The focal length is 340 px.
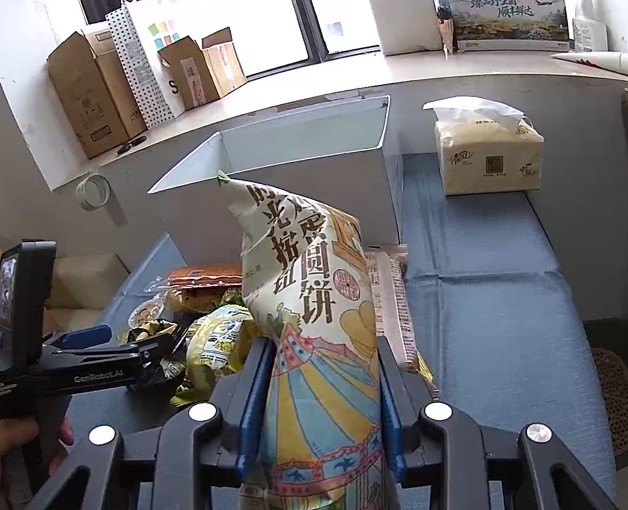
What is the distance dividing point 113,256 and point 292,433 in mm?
984

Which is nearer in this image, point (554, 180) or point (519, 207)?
point (519, 207)

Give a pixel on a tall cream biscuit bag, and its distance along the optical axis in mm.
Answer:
(318, 337), 94 mm

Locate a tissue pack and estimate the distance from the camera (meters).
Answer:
(487, 159), 0.363 meters

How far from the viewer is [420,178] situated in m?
0.462

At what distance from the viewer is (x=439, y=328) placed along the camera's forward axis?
26.5cm

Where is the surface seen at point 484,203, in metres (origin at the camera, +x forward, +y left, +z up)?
(0.381, -0.210, 0.065)

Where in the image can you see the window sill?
(462, 71)

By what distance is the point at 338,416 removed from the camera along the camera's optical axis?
0.261 ft

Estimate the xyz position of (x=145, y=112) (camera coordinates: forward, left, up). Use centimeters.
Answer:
(85.0, 49.5, 42.0)

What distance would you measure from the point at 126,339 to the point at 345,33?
1.021 metres

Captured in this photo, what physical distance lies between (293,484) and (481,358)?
211 millimetres

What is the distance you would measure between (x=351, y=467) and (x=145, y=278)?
466 mm

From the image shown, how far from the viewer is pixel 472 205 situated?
1.257 ft

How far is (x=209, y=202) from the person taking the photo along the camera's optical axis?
366mm

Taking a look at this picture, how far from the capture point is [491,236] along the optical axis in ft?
1.088

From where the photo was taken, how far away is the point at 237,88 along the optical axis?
3.118 feet

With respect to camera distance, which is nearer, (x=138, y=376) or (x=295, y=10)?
(x=138, y=376)

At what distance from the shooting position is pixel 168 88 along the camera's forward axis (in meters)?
0.831

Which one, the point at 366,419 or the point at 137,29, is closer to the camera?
the point at 366,419

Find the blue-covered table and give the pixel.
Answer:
(485,315)
